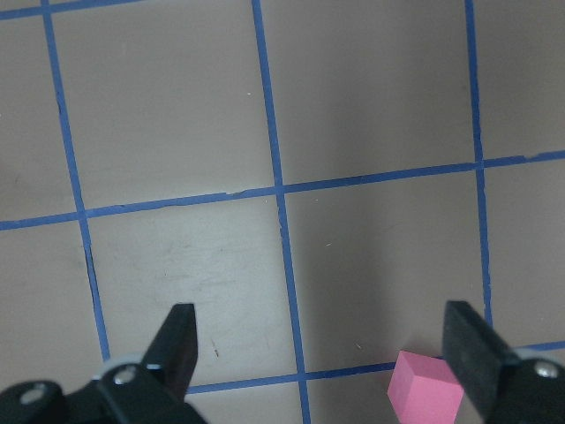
Q: How far is the surface at (25, 224) from the surface at (216, 177)? Tell me briefly.
A: The estimated distance from the surface at (216, 177) to the surface at (25, 224) is 237 millimetres.
Q: From the camera's point of view, is the surface at (523, 328) more than 1000 millimetres away? True or false?
A: false
Q: Please tell me the depth of the surface at (395, 260) as seen from the camera. Tell me briefly.
A: From the viewpoint of this photo, the surface at (395, 260) is 501 millimetres away.
Q: Estimate how far from the lens the surface at (425, 321) is. Tell me briefly.
A: Along the camera's viewing axis, the surface at (425, 321) is 511 millimetres out.
Q: does the surface at (25, 224) exceed 600 millimetres in distance from the camera
True or false?
A: false
Q: how far away is the surface at (216, 177) from the camera in this shot
Tell me briefly.
A: The camera sees the surface at (216, 177) at a depth of 488 millimetres.
Q: distance camera the surface at (425, 299)
Tell me briefly.
A: From the viewpoint of this photo, the surface at (425, 299) is 507 millimetres away.
Q: What distance separates the surface at (523, 287) from the camera? Tell me briefly.
A: The surface at (523, 287) sits 506 millimetres from the camera.
